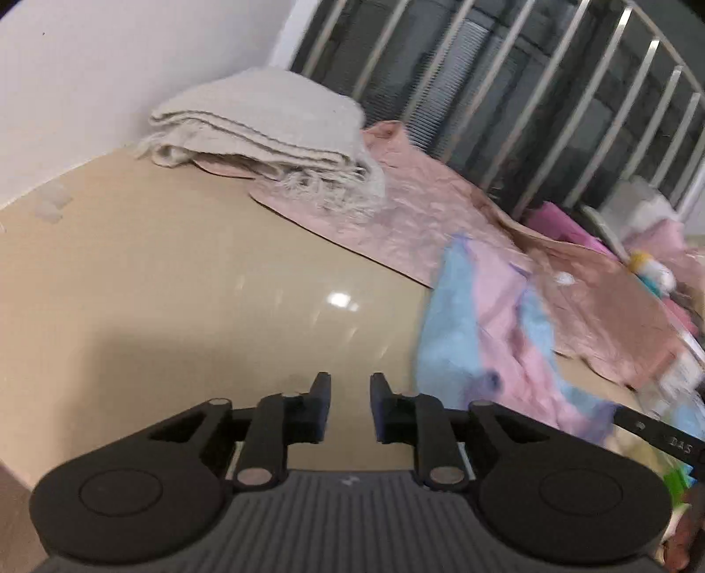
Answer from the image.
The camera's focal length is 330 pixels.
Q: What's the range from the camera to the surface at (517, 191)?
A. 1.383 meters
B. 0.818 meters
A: B
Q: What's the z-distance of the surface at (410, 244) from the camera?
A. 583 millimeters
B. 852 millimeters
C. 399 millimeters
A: C
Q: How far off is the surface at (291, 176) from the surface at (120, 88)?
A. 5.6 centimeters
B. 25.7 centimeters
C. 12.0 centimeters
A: B
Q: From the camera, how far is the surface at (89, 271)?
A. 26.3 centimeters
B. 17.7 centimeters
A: B
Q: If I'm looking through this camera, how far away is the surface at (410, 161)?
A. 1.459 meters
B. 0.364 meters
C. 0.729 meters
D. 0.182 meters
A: C
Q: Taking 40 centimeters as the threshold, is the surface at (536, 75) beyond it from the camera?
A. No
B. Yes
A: B
